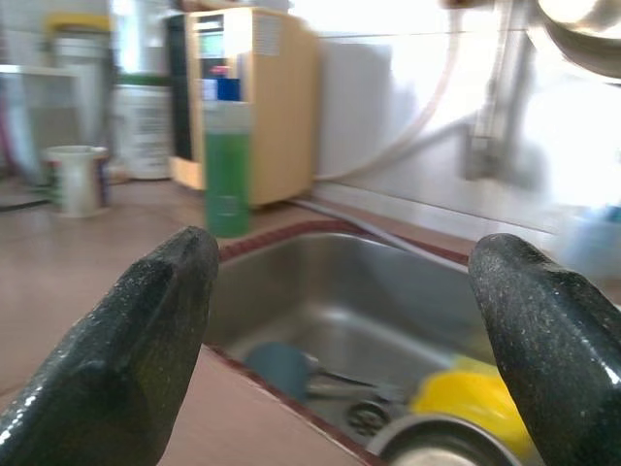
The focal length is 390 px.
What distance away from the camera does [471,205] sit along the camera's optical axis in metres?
0.558

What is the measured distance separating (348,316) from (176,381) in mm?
545

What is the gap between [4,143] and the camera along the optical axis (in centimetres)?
69.9

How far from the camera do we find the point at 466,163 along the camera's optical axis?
47.9cm

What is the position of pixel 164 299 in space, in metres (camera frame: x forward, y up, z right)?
(0.068, -0.012, -0.025)

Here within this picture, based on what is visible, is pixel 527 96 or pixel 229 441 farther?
pixel 527 96

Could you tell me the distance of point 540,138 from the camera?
48.6 cm

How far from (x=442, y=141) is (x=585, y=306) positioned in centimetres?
53.4

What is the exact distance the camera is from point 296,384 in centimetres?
41.5

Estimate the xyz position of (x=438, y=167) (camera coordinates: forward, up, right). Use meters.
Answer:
(0.575, 0.090, 0.188)

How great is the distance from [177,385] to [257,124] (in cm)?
51.2

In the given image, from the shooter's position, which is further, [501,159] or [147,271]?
[501,159]

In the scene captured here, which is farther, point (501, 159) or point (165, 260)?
point (501, 159)

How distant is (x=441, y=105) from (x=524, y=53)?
11.5cm

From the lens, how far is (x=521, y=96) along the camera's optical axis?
0.488 metres

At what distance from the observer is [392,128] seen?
23.82 inches

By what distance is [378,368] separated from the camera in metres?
0.535
